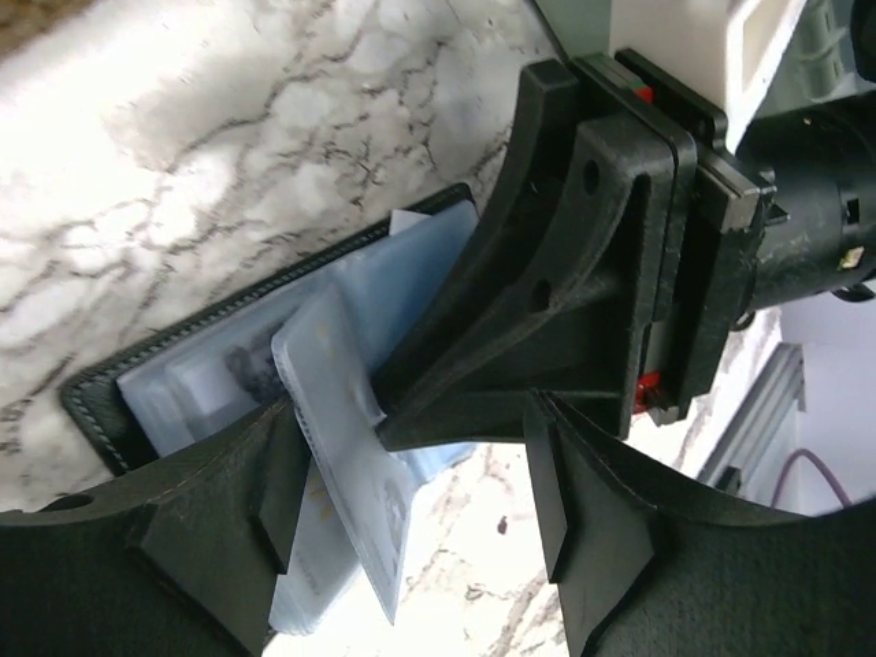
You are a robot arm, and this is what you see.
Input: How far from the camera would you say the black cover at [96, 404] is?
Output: 0.137 m.
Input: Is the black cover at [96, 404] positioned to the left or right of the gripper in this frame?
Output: Left.
